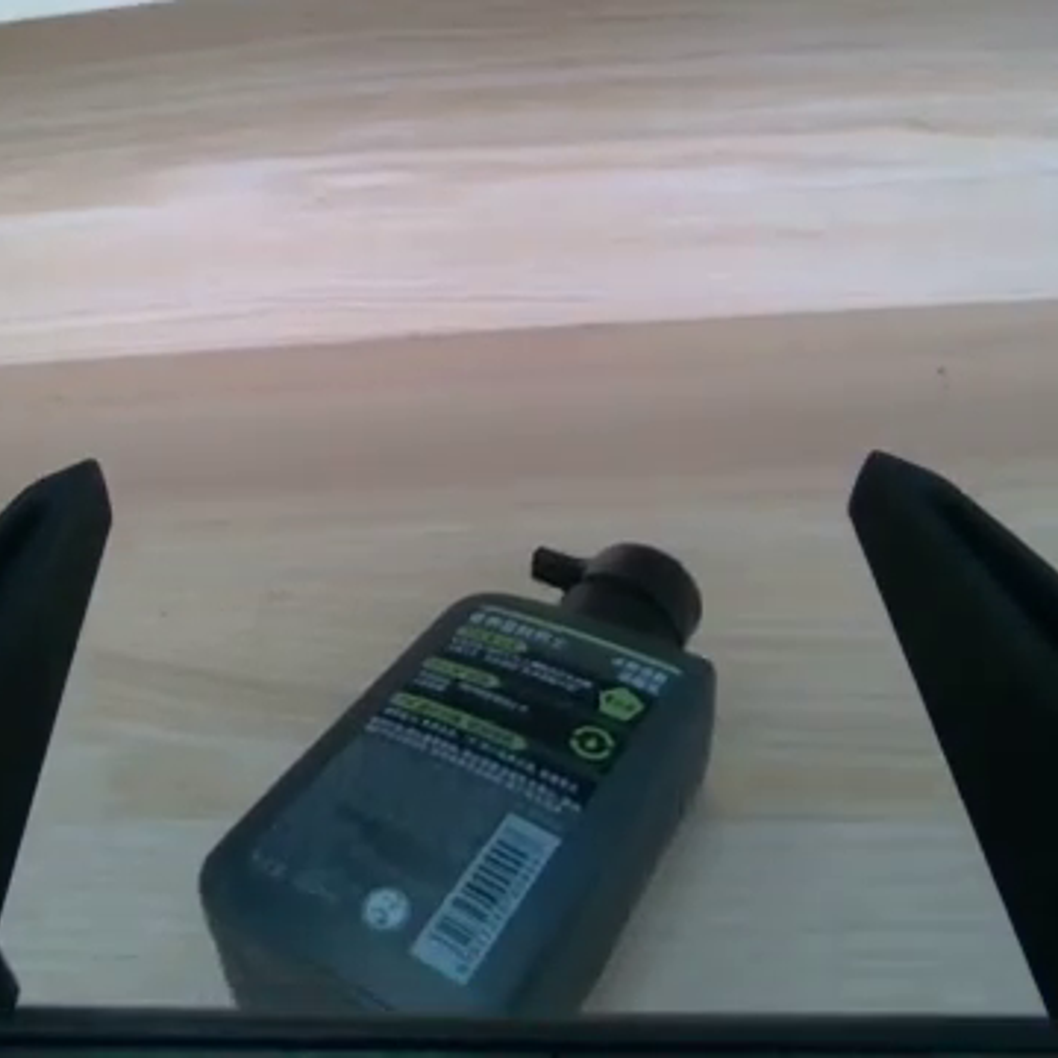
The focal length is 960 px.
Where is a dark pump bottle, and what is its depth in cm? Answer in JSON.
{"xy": [424, 883], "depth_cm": 17.2}
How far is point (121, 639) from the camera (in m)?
0.325
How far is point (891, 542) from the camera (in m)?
0.113
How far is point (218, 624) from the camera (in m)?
0.327
